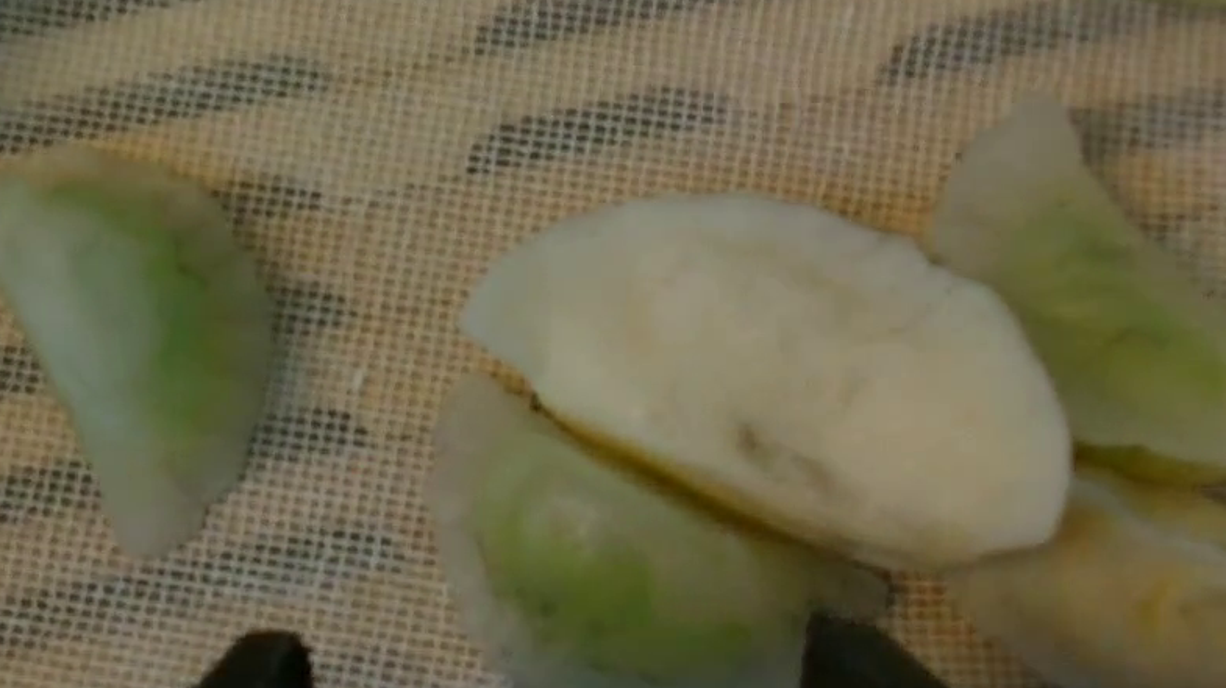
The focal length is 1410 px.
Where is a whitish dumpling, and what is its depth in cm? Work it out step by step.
Location: (789, 378)
Edge pixels: (542, 232), (1064, 500)
Size in the image = √((1064 - 542)² + (500 - 232)²) = 587 px
Real size ≈ 5.5 cm
Depth = focal length × real size / size in the image = 1410 × 5.5 / 587 = 13.2 cm
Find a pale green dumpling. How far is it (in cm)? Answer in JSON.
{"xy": [602, 574], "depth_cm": 13.4}
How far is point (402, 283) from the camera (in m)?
0.154
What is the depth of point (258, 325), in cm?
15.2
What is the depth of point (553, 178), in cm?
15.4
